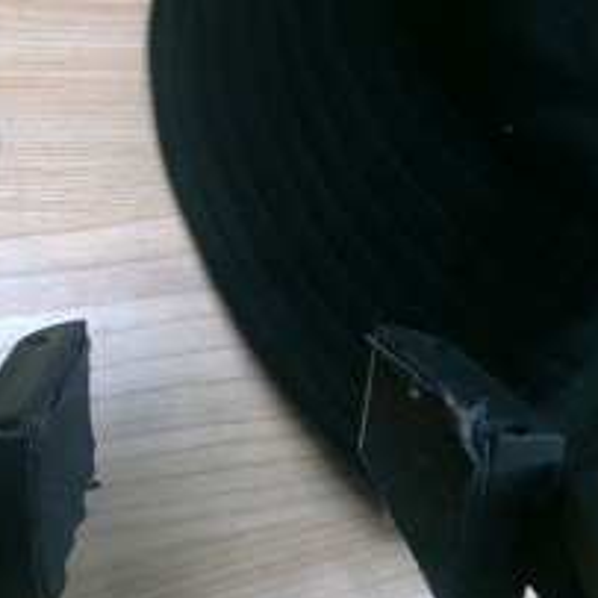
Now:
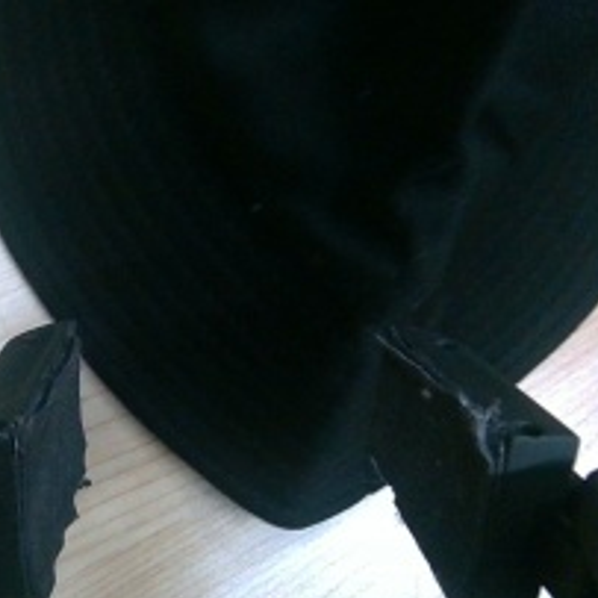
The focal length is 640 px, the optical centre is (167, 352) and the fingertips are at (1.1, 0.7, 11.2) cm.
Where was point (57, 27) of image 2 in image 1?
out of view
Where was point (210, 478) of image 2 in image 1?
[354, 464]
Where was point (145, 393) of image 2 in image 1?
[296, 350]
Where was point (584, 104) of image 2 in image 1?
out of view
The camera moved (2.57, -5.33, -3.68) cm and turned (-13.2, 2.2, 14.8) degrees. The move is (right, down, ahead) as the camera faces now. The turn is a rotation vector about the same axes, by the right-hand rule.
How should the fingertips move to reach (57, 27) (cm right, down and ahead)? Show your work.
Match in image 1: out of view, so can't triangulate
Depth by eye: about 20.2 cm
Right of the camera = (x - centre x) * depth / focal length = (57 - 167) * 20.2 / 640 = -3.5 cm
Down from the camera = (y - centre y) * depth / focal length = (27 - 352) * 20.2 / 640 = -10.3 cm
Offset = (right, down, depth) - fingertips = (-3.5, -10.3, 20.2) - (1.1, 0.7, 11.2) = (-4.6, -11.0, 9.0) cm
Would closing now pinch that exact spot? no
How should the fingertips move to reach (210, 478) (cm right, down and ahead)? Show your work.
Match in image 1: (354, 464)
Lens distortion: small
With the camera's turn undone = (354, 464) rotated by (13.2, -2.2, -14.8) degrees = (330, 269)
Parallax in y = 269 - 478 = -209 px
Pixels from centre = 269 - 352 = -83 px
Depth = (focal length * move down - pixels from centre * move ahead) / parallax = (640 * (-5.33) - (-83) * (-3.68)) / (-209) = (-3411.2 - 305.44) / (-209) = -3716.64 / (-209) = 17.8 cm
Right of the camera = (x - centre x) * depth / focal length = (210 - 167) * 17.8 / 640 = 1.2 cm
Down from the camera = (y - centre y) * depth / focal length = (478 - 352) * 17.8 / 640 = 3.5 cm
Offset = (right, down, depth) - fingertips = (1.2, 3.5, 17.8) - (1.1, 0.7, 11.2) = (0.1, 2.8, 6.6) cm
Would closing now pinch that exact spot? no
